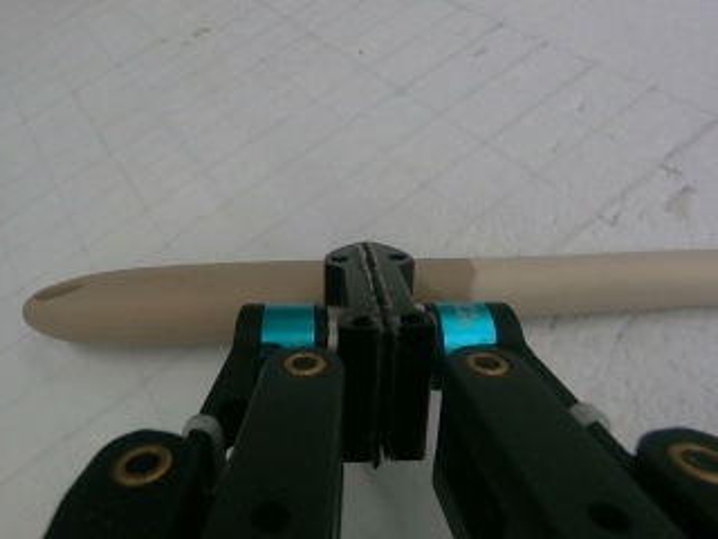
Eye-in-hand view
(1) how far away is the handle at column 178, row 299 from the spot at pixel column 514, row 358
Report lengths in m. Leave out the unit.
Solution: 0.070
(2) how far away is the spot at pixel column 575, row 48 from the spot at pixel column 313, row 169
Report lengths in m. Leave out the unit.
Solution: 0.097
(3) how far away is the spot at pixel column 550, row 198 from the spot at pixel column 712, row 425
Report lengths in m. Leave out the unit.
Solution: 0.063
(4) how far away is the spot at pixel column 427, row 135 from the spot at pixel column 12, row 245
Report lengths in m. Leave out the unit.
Solution: 0.147
(5) What distance is the spot at pixel column 712, row 425 from the camera at in m? Leave out the unit.
Solution: 0.100
